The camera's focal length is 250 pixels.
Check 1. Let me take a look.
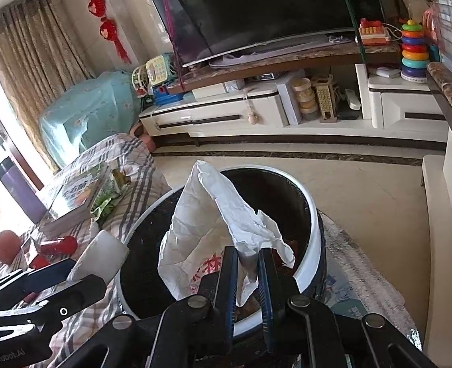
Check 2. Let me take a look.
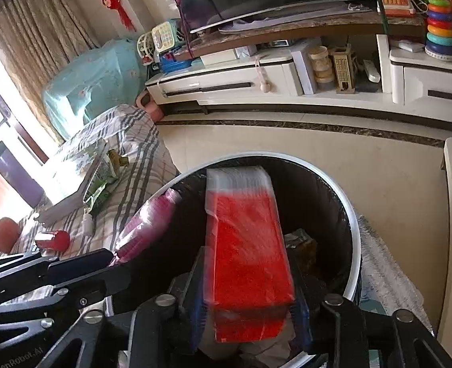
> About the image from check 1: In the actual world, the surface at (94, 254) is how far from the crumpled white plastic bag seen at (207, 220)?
The segment joining the surface at (94, 254) and the crumpled white plastic bag seen at (207, 220) has a length of 8.6 centimetres.
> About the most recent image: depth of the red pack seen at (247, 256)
The estimated depth of the red pack seen at (247, 256) from the camera is 10.1 centimetres.
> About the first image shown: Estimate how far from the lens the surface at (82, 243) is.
The distance between the lens and the surface at (82, 243) is 33.6 centimetres.
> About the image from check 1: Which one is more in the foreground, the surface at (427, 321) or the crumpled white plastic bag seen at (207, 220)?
Of the two, the surface at (427, 321) and the crumpled white plastic bag seen at (207, 220), the one nearest the camera is the crumpled white plastic bag seen at (207, 220).
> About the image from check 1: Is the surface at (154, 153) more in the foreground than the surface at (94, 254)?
Nope
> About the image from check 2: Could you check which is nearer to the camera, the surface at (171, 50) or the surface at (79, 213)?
Of the surface at (171, 50) and the surface at (79, 213), the shallower in depth is the surface at (79, 213).
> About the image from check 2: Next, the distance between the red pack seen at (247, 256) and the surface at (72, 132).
Taking depth into account, the red pack seen at (247, 256) and the surface at (72, 132) are 210.4 centimetres apart.
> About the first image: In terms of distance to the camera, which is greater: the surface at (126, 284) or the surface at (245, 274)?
Of the pair the surface at (126, 284) and the surface at (245, 274), the one farther out is the surface at (126, 284).
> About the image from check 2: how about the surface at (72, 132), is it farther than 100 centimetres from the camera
Yep
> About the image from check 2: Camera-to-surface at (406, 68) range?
From the lens, the surface at (406, 68) is about 60.5 centimetres away.
